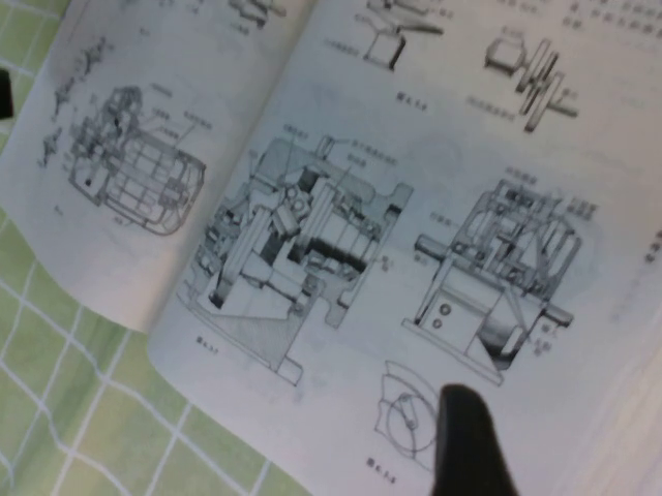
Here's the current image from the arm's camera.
What depth would a depth sensor at the camera report for the small round drawing at (410, 417)? Use a full sentence.
From the viewpoint of this photo, the small round drawing at (410, 417) is 8.0 inches away.
Taking depth into account, what's the distance between the small round drawing at (410, 417) and pixel (581, 368)? Use a full sentence.
In the real scene, the small round drawing at (410, 417) and pixel (581, 368) are separated by 2.2 inches, point to point.
Compare pixel (259, 74) with pixel (545, 314): which one is closer to the camera? Use a full sentence.
Of pixel (259, 74) and pixel (545, 314), the lower depth value goes to pixel (545, 314).
Is it pixel (581, 368) or pixel (295, 83) that's farther from the camera? Use a full sentence.
From the camera's viewpoint, the farther of pixel (581, 368) and pixel (295, 83) is pixel (295, 83).
Find the distance between pixel (362, 144) and the camera. Use a full sentence.
The camera is separated from pixel (362, 144) by 8.8 inches.
Give me the depth of pixel (368, 59). Use a full sentence.
The distance between the lens and pixel (368, 59) is 9.0 inches.
How far from the camera would you say pixel (649, 389) is? Use a full sentence.
Pixel (649, 389) lies at roughly 6.9 inches from the camera.
